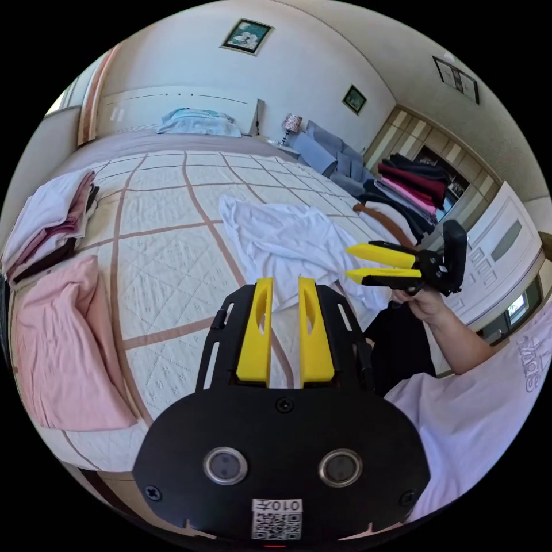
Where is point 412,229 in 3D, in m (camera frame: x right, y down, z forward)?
(0.589, -0.228, 0.540)

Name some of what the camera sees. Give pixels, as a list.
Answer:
- light blue pillow (198, 122)
- pink cloth (63, 351)

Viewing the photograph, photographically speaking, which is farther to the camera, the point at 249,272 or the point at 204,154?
the point at 204,154

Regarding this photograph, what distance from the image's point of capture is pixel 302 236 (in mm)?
377

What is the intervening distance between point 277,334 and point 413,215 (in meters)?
0.741

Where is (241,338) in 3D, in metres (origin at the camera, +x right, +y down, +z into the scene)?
(-0.018, 0.028, 0.077)

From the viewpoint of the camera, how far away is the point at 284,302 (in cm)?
25.5

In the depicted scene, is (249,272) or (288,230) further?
(288,230)

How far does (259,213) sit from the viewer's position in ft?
1.227

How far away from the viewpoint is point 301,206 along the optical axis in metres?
0.492

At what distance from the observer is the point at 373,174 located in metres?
2.960

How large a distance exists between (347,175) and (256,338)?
3416mm

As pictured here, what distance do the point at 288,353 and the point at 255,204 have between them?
367mm

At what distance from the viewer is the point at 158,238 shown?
9.27 inches

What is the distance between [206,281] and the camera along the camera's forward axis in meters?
0.225

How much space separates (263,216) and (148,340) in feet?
1.122

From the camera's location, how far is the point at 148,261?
0.667 ft

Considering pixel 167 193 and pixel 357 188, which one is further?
pixel 357 188
